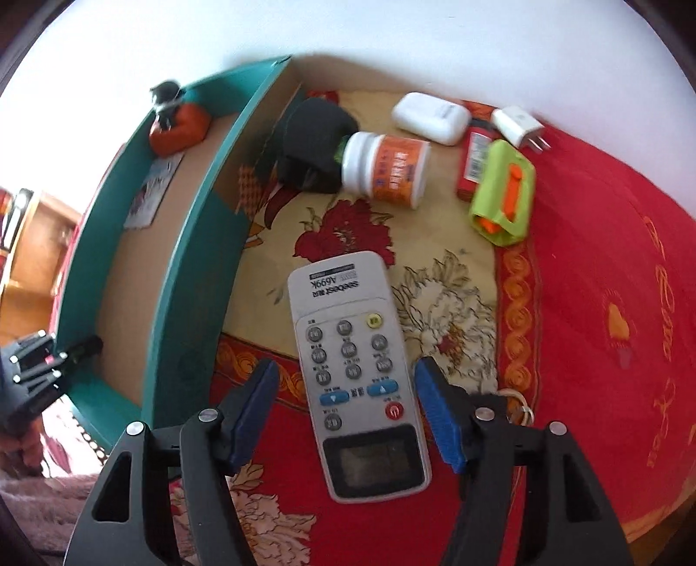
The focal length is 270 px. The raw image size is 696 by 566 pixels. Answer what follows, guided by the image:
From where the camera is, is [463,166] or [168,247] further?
[168,247]

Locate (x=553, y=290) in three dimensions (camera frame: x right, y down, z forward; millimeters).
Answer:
(126, -1, 131)

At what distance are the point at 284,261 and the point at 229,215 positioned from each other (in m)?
0.04

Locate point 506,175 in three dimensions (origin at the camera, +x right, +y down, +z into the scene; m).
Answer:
(0.095, -0.071, 0.131)

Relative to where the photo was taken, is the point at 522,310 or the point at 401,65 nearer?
the point at 522,310

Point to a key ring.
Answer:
(523, 408)

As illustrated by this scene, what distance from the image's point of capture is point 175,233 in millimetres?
187

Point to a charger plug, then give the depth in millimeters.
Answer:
[517,126], 145 millimeters

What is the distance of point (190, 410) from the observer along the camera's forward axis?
126 millimetres

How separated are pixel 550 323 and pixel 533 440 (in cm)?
9.3

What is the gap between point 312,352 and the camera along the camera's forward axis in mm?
128

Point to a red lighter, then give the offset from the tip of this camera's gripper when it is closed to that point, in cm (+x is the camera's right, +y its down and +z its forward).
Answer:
(473, 160), offset (8.2, -12.4, 2.0)

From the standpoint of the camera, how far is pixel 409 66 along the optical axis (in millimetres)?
162

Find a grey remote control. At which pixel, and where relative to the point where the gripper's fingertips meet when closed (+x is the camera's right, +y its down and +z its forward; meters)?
(339, 296), offset (-0.006, -0.034, 0.003)

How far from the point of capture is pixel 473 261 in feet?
0.47

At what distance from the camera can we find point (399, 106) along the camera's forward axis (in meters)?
0.16

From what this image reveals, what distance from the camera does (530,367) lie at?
12.3 cm

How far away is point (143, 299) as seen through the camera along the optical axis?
17.7 cm

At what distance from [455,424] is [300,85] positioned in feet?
0.87

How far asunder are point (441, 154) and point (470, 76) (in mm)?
90

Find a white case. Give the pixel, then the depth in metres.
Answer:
(430, 117), 0.154 metres

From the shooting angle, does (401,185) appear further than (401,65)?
No

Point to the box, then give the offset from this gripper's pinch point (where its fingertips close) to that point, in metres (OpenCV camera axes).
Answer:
(191, 261), offset (-0.082, -0.053, -0.009)
